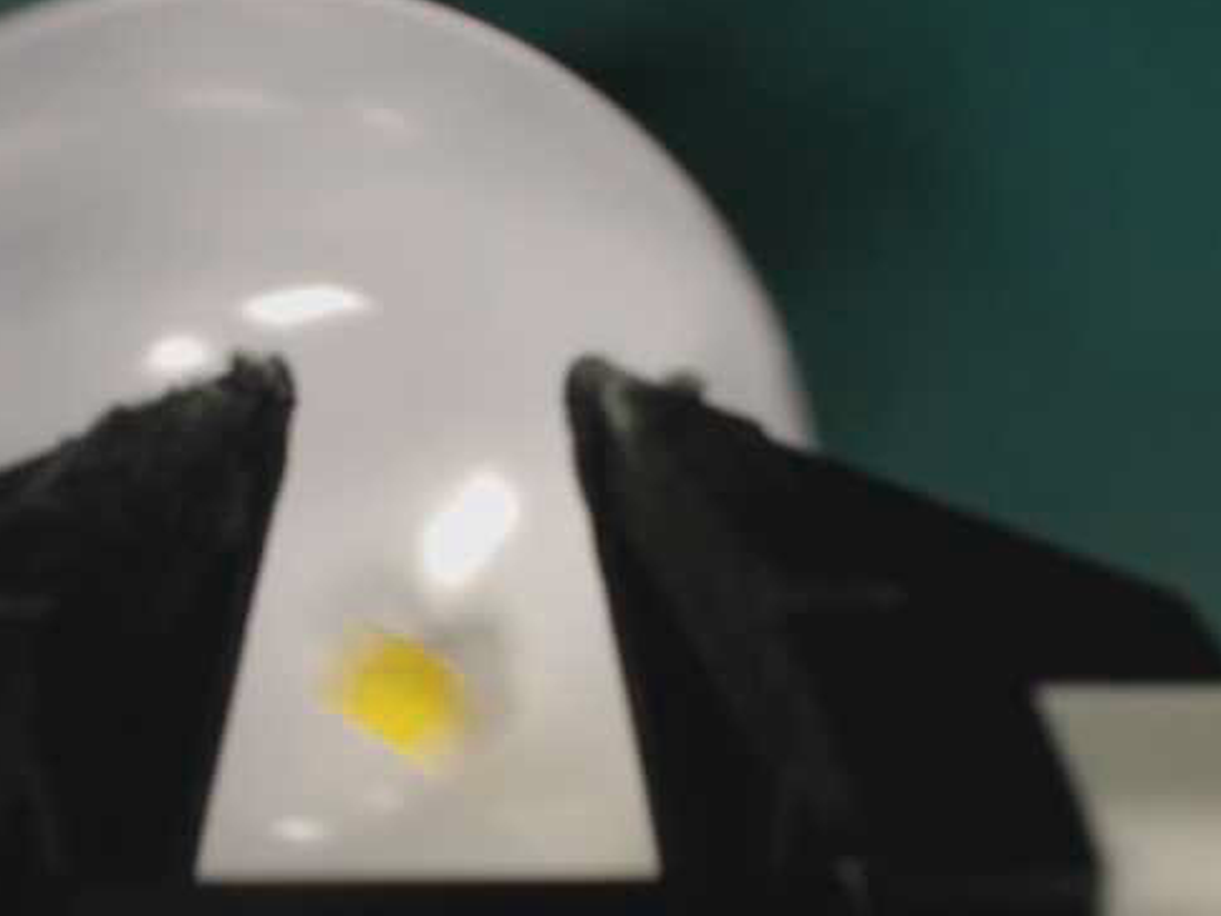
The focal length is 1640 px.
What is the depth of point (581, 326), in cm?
25.4
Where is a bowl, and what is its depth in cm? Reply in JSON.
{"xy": [39, 210], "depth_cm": 25.1}
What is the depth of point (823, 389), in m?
0.26
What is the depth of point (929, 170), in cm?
26.1
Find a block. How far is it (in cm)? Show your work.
Position in the image: (394, 692)
Endpoints: (342, 661), (471, 731)
Apparent size = sqrt((471 - 342)**2 + (731 - 661)**2) = 147 px
Actual size ~ 2.4 cm
Depth = focal length * actual size / apparent size = 1640 * 2.4 / 147 = 26.8 cm
